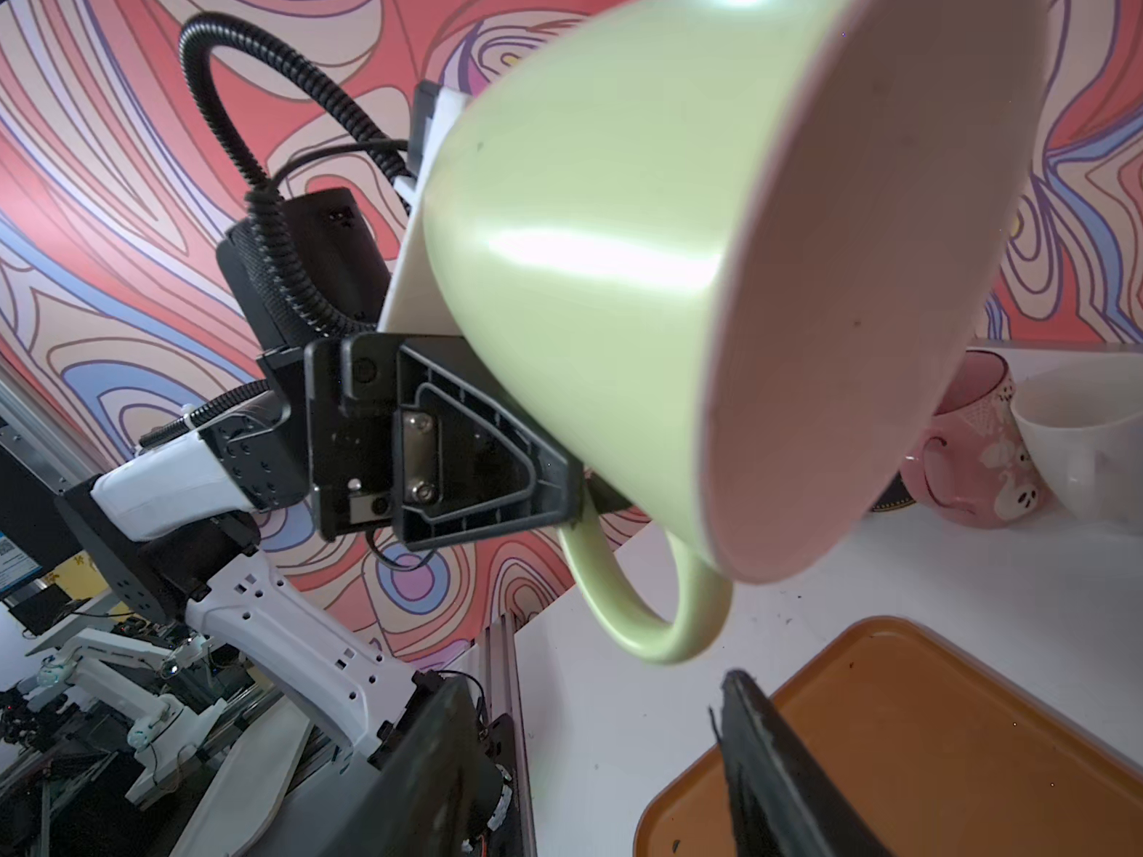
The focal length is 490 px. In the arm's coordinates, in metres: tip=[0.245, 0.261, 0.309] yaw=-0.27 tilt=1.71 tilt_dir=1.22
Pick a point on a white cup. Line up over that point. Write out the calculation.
White cup: at (1097, 437)
Going straight down, the gripper lands: below the picture
Offset right in the picture ~ 0.261 m
Offset up in the picture ~ 0.220 m
Picture right, in the arm's axes = (cos(yaw), sin(yaw)) = (cos(-0.27), sin(-0.27)) = (0.964, -0.267)
Picture up, in the arm's axes = (-sin(yaw), cos(yaw)) = (0.267, 0.964)
Move = offset right * picture right + offset up * picture up = 0.261 * (0.964, -0.267) + 0.220 * (0.267, 0.964) = (0.310, 0.142) m
Target = tip + move = (0.245, 0.261) + (0.310, 0.142) = (0.555, 0.403) m
Length of the move = sqrt(0.310**2 + 0.142**2) = 0.341 m
Lined up before moving (within 0.02 m)? 0.341 >= 0.02, so no
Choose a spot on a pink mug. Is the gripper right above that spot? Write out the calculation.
Pink mug: at (977, 452)
Going straight down, the gripper lands: below the picture
Offset right in the picture ~ 0.227 m
Offset up in the picture ~ 0.284 m
Picture right, in the arm's axes = (cos(yaw), sin(yaw)) = (cos(-0.27), sin(-0.27)) = (0.964, -0.267)
Picture up, in the arm's axes = (-sin(yaw), cos(yaw)) = (0.267, 0.964)
Move = offset right * picture right + offset up * picture up = 0.227 * (0.964, -0.267) + 0.284 * (0.267, 0.964) = (0.295, 0.213) m
Target = tip + move = (0.245, 0.261) + (0.295, 0.213) = (0.540, 0.474) m
Length of the move = sqrt(0.295**2 + 0.213**2) = 0.364 m
Lined up (within 0.02 m)? 0.364 >= 0.02, so no
